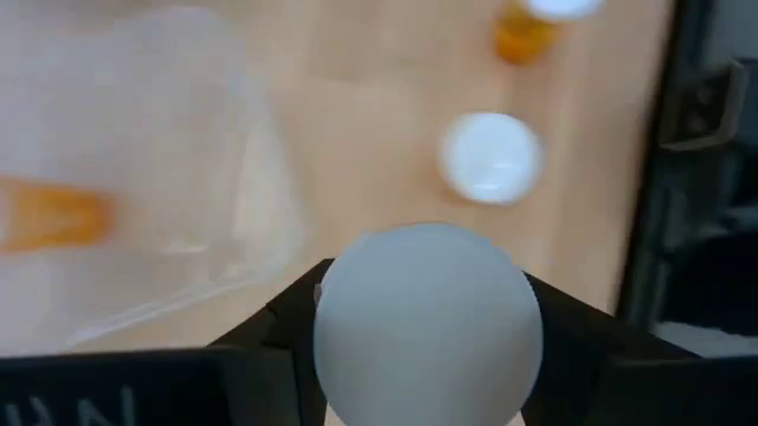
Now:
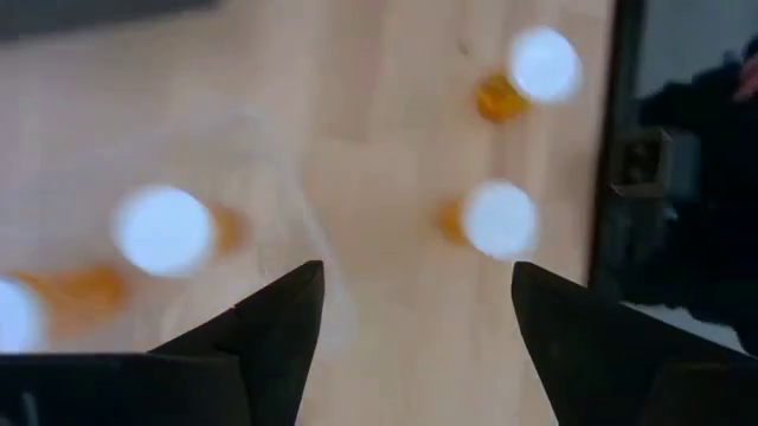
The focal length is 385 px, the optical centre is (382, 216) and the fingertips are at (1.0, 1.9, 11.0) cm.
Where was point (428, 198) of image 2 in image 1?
[426, 144]
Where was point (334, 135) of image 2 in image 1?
[323, 75]
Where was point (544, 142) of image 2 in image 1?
[576, 88]
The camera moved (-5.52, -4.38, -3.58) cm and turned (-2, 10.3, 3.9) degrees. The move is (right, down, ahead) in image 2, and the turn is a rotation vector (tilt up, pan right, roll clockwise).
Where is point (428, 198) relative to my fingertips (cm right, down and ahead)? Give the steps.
Match in image 1: (426, 144)
Lens distortion: small
Corrected for the turn = (426, 144) rotated by (2, -10.3, -3.9) degrees = (351, 130)
Disparity in x = 351 - 428 = -77 px
Pixels from centre = 351 - 382 = -31 px
Depth = (focal length · move right - pixels from centre · move ahead) / disparity = (385 · (-5.52) - (-31) · (-3.58)) / (-77) = (-2125.2 - 110.98) / (-77) = -2236.18 / (-77) = 29.0 cm
Right of the camera = (x - centre x) · depth / focal length = (428 - 382) · 29.0 / 385 = 3.5 cm
Down from the camera = (y - centre y) · depth / focal length = (198 - 216) · 29.0 / 385 = -1.4 cm
Offset = (right, down, depth) - fingertips = (3.5, -1.4, 29.0) - (1.0, 1.9, 11.0) = (2.5, -3.3, 18.0) cm
Would the fingertips close on that exact spot? no
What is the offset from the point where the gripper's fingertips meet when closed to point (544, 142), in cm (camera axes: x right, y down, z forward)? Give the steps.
Match in image 1: (576, 88)
Lens distortion: small
Corrected for the turn = (576, 88) rotated by (2, -10.3, -3.9) degrees = (489, 72)
Disparity in y = 72 - 142 = -70 px
Pixels from centre = 72 - 216 = -144 px
Depth = (focal length · move down - pixels from centre · move ahead) / disparity = (385 · (-4.38) - (-144) · (-3.58)) / (-70) = (-1686.3 - 515.52) / (-70) = -2201.82 / (-70) = 31.5 cm
Right of the camera = (x - centre x) · depth / focal length = (544 - 382) · 31.5 / 385 = 13.3 cm
Down from the camera = (y - centre y) · depth / focal length = (142 - 216) · 31.5 / 385 = -6.1 cm
Offset = (right, down, depth) - fingertips = (13.3, -6.1, 31.5) - (1.0, 1.9, 11.0) = (12.3, -8.0, 20.5) cm
Would the fingertips close on that exact spot? no
